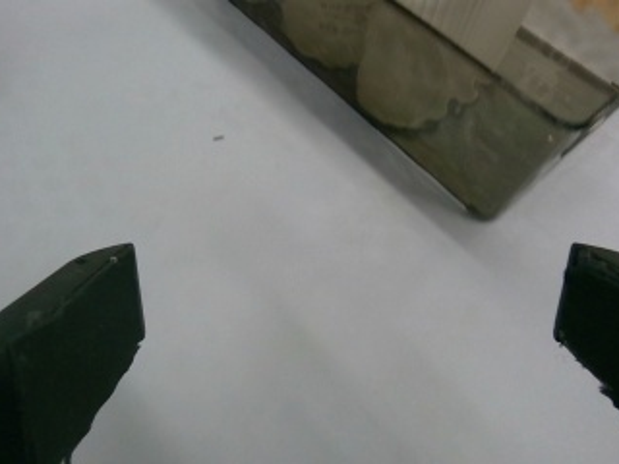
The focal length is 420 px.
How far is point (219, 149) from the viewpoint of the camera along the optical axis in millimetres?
235

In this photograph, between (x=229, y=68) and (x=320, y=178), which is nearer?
(x=320, y=178)

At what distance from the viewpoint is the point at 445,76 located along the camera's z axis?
18.1 centimetres

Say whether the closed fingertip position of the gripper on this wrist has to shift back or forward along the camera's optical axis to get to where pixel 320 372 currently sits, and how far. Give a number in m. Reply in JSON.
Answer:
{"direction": "forward", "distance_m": 0.071}

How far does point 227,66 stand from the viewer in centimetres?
26.5

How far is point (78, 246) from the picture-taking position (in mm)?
205

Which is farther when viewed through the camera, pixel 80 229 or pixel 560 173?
pixel 560 173

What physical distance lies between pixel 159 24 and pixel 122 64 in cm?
4.2

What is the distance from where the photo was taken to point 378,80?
0.22 meters

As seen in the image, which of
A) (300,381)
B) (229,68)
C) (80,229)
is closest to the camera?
(300,381)

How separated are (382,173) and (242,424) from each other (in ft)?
0.47

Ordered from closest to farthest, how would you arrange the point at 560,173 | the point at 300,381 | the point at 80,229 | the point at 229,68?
the point at 300,381 → the point at 80,229 → the point at 560,173 → the point at 229,68

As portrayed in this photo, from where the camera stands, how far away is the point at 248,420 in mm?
173

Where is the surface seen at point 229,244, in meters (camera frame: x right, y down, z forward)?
(-0.040, 0.006, 0.209)

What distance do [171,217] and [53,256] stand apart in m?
0.06

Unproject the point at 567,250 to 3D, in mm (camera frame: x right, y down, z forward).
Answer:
(133, 10, 215)

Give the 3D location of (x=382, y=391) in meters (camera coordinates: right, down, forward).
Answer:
(0.031, 0.069, 0.181)

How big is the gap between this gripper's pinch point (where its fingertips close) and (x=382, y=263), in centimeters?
9.9

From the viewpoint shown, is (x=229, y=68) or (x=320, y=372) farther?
(x=229, y=68)

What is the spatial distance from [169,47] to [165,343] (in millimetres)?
190

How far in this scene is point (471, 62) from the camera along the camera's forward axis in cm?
16.8

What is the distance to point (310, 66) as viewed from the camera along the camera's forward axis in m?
0.26

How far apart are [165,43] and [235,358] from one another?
20.8 cm

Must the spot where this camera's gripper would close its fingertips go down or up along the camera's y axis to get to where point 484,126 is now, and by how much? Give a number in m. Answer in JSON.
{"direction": "up", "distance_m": 0.052}

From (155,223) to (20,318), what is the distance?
157 mm

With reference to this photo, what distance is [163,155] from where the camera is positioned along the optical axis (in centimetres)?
23.1

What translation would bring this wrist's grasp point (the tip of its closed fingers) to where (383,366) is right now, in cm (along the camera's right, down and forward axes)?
(2.4, 5.3, 7.3)
